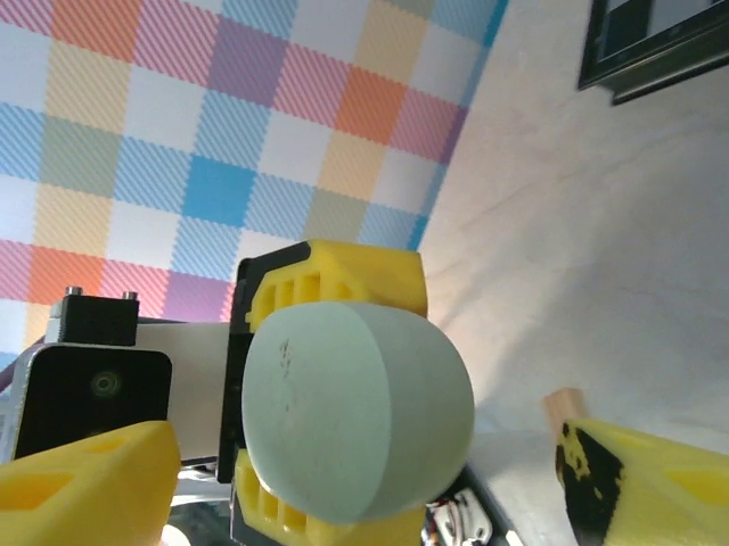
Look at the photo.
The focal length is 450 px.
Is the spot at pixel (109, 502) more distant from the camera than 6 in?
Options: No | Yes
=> No
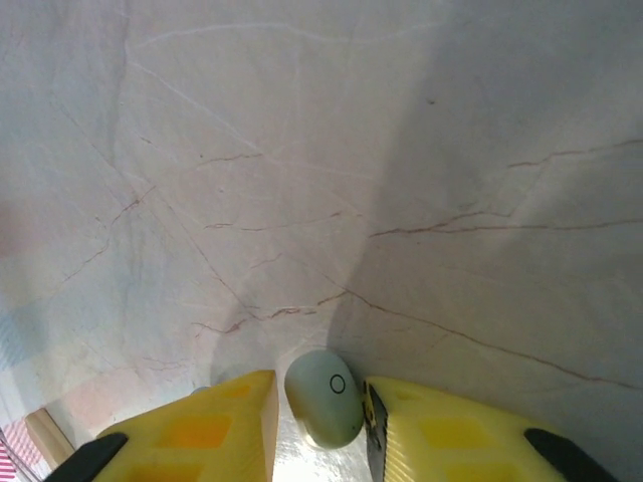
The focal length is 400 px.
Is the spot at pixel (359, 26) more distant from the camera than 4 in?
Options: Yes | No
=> No
